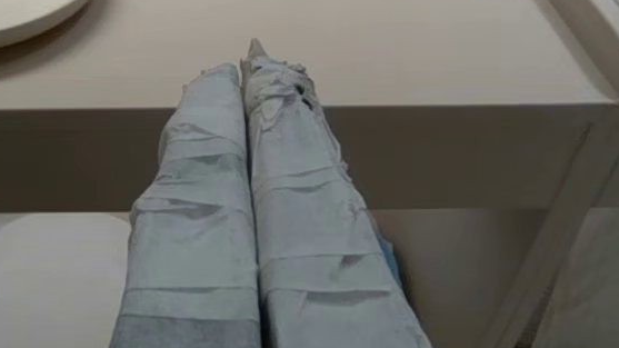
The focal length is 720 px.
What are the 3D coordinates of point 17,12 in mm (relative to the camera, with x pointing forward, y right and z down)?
(444, -193, -106)

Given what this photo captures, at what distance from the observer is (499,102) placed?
1.426 ft

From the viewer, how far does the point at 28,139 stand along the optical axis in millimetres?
398

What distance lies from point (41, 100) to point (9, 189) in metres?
0.073

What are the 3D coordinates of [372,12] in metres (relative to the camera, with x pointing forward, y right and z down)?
(0.487, 0.041, -0.108)

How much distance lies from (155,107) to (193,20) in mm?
91

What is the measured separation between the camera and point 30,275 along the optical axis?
778 mm

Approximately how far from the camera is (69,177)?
42.7cm

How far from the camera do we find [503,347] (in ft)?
2.155

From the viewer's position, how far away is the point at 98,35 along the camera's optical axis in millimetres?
439

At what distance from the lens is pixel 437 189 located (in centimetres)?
47.9

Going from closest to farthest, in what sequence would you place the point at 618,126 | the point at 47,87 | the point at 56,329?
the point at 47,87
the point at 618,126
the point at 56,329

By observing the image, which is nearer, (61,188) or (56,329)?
(61,188)

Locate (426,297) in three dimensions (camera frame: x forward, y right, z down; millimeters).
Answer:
(767, 114, 123)

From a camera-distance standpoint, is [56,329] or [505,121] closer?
[505,121]

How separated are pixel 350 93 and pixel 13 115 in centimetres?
19.5

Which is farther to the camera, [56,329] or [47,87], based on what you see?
[56,329]

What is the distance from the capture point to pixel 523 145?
461mm

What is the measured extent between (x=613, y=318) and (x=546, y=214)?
12.12 inches

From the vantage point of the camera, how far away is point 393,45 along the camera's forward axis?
465mm

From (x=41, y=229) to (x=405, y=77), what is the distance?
54.1cm

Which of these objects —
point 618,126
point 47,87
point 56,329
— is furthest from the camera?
point 56,329
